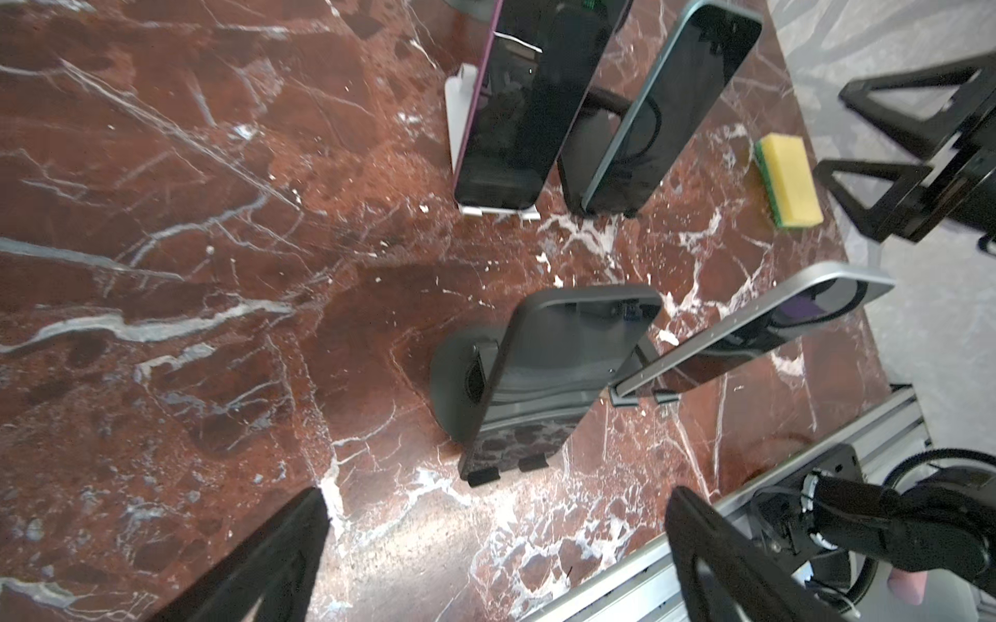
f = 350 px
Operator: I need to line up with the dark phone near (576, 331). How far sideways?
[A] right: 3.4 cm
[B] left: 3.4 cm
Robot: A
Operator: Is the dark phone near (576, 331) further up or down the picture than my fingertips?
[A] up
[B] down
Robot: A
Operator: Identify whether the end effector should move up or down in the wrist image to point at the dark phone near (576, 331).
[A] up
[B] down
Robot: A
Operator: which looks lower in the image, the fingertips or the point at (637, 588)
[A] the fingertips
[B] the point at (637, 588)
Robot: B
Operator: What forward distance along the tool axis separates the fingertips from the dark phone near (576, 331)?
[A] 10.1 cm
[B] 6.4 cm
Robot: B
